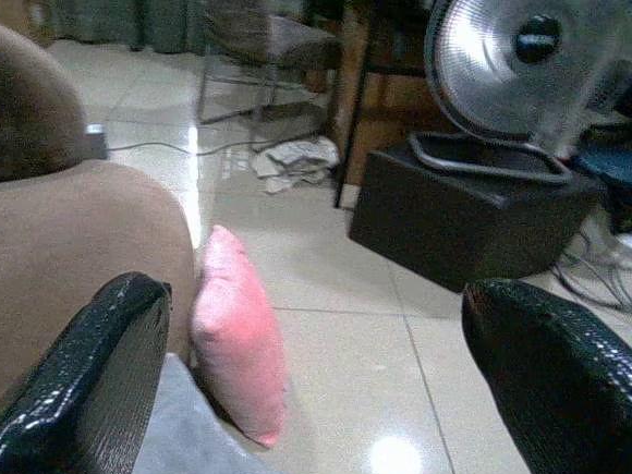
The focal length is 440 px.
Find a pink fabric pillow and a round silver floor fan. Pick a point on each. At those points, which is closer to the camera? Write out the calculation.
Pink fabric pillow: at (235, 332), depth ≈ 65.8 cm
Round silver floor fan: at (512, 64), depth ≈ 99.6 cm
Comparison: 65.8 < 99.6
Closer: pink fabric pillow
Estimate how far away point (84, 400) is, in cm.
6.1
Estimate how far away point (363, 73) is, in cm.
121.6
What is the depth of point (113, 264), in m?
0.628
